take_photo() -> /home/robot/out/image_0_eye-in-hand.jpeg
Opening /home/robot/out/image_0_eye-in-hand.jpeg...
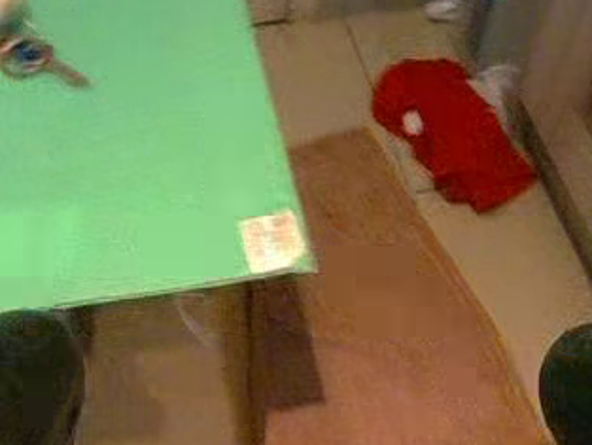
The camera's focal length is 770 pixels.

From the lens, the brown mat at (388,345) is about 88.0 cm away.
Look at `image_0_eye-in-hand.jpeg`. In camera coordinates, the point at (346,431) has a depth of 82.7 cm.
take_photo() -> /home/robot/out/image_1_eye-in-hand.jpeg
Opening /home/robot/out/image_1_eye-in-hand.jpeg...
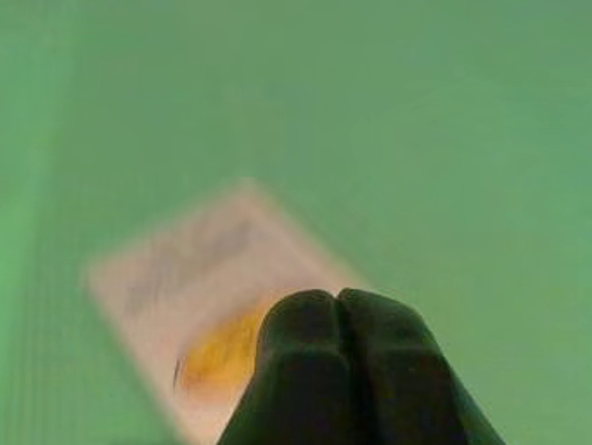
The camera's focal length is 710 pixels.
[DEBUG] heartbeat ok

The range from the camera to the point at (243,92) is 27.3 cm.
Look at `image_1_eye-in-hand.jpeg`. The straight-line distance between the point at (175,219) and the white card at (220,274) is 3.1 cm.
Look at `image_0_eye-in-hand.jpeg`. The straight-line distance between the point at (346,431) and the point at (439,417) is 10.4 cm.
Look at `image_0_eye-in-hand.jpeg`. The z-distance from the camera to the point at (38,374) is 8.7 cm.
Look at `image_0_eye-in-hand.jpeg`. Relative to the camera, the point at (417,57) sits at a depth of 112.3 cm.
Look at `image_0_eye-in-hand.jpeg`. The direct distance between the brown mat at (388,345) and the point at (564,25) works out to 40.4 cm.
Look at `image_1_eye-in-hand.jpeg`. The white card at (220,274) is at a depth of 21.1 cm.
